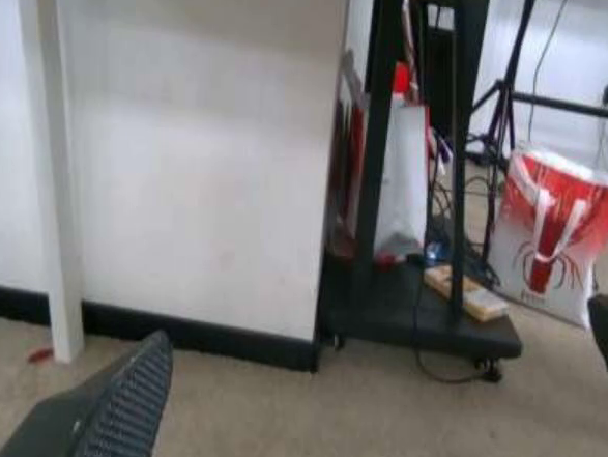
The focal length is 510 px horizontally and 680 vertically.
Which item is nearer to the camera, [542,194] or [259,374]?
[259,374]

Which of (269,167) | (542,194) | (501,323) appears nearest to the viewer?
(269,167)

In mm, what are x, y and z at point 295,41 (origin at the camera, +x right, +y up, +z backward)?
(-10, 215, -808)

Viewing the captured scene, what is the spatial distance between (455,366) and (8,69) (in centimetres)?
90.3

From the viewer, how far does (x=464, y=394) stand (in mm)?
933

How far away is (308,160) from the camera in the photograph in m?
0.85

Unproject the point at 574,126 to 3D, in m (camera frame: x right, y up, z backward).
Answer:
(1.494, 0.417, -2.719)

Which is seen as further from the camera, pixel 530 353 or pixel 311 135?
pixel 530 353

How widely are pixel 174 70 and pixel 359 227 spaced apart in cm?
39.7

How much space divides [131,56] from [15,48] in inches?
7.47

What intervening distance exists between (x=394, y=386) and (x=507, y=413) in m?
0.21

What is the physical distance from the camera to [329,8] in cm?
79.3

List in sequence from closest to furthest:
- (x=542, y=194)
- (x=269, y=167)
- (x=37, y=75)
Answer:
1. (x=37, y=75)
2. (x=269, y=167)
3. (x=542, y=194)

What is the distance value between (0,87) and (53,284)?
257mm

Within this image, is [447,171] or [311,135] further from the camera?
[447,171]

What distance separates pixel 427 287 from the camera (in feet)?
3.62

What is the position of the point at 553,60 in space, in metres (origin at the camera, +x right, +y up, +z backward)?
(1.359, 0.679, -2.706)

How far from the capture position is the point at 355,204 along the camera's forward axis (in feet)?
3.62

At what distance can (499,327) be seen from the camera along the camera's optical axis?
99.6cm

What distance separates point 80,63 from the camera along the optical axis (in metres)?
0.85

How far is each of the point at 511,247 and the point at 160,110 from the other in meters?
0.91

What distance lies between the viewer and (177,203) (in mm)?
885

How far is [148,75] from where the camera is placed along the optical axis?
840mm
